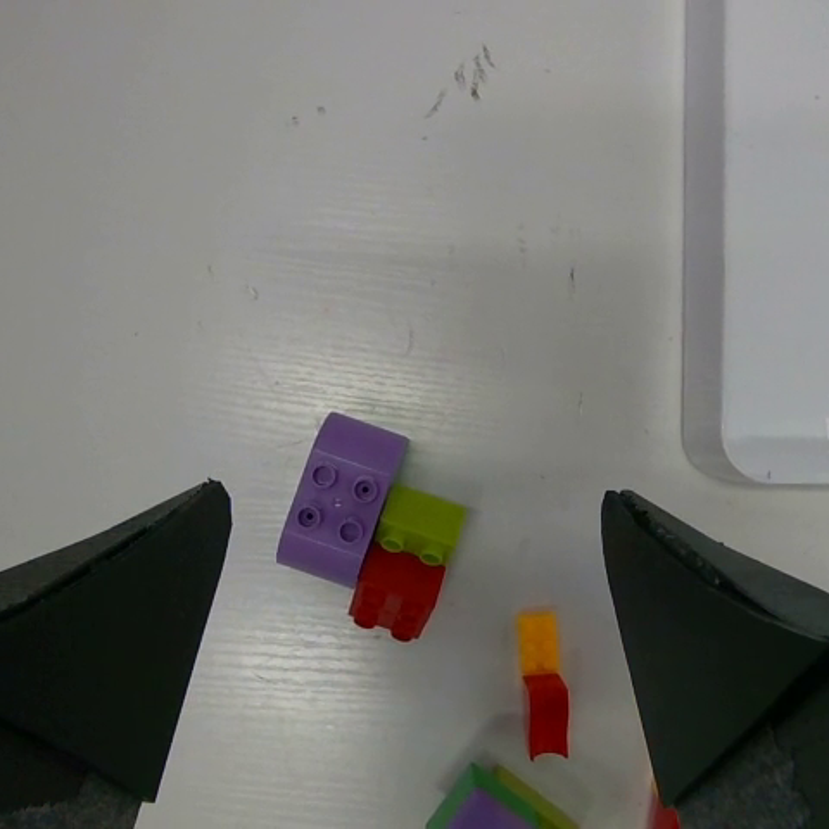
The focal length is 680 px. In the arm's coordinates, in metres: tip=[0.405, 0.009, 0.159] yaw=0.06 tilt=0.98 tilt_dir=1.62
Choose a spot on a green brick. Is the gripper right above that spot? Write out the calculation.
Green brick: at (420, 525)
Going straight down, the gripper lands at: (420, 492)
Gap right in the image ≈ 0.000 m
Gap up in the image ≈ -0.013 m
Image right, in the arm's axes = (cos(yaw), sin(yaw)) = (cos(0.06), sin(0.06)) = (0.998, 0.060)
Image up, in the arm's axes = (-sin(yaw), cos(yaw)) = (-0.060, 0.998)
Move = gap right × image right + gap up × image up = 0.000 × (0.998, 0.060) + (-0.013) × (-0.060, 0.998) = (0.001, -0.013) m
Target = tip + move = (0.405, 0.009) + (0.001, -0.013) = (0.406, -0.004) m
Length of the move = √(0.001² + (-0.013)²) = 0.013 m
Lined up (within 0.02 m)? 0.013 < 0.02, so yes
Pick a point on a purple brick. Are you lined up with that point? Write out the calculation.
Purple brick: at (356, 458)
Going straight down, the gripper lands at: (420, 492)
Gap right in the image ≈ -0.023 m
Gap up in the image ≈ 0.012 m
Image right, in the arm's axes = (cos(yaw), sin(yaw)) = (cos(0.06), sin(0.06)) = (0.998, 0.060)
Image up, in the arm's axes = (-sin(yaw), cos(yaw)) = (-0.060, 0.998)
Move = gap right × image right + gap up × image up = -0.023 × (0.998, 0.060) + 0.012 × (-0.060, 0.998) = (-0.024, 0.011) m
Target = tip + move = (0.405, 0.009) + (-0.024, 0.011) = (0.381, 0.020) m
Length of the move = √((-0.024)² + 0.011²) = 0.026 m
Lined up (within 0.02 m)? 0.026 ≥ 0.02, so no
